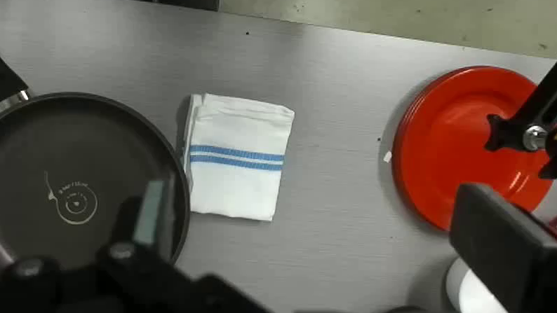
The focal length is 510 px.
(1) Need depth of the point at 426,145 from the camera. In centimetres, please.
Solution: ~78.3 cm
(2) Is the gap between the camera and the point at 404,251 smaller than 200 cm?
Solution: yes
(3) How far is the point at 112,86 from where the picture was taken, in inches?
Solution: ~27.0 in
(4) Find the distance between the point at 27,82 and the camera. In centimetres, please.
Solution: ~65.8 cm
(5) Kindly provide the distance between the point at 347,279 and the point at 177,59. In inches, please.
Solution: ~16.3 in
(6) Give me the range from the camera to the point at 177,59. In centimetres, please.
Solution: ~70.3 cm
